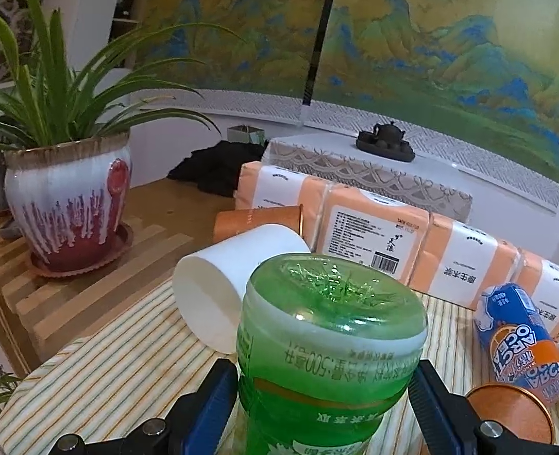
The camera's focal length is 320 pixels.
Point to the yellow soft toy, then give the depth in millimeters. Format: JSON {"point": null, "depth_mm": null}
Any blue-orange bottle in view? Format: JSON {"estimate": true}
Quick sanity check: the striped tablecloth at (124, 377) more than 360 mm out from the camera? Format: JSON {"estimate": false}
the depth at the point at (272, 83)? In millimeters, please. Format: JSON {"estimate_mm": 1722}
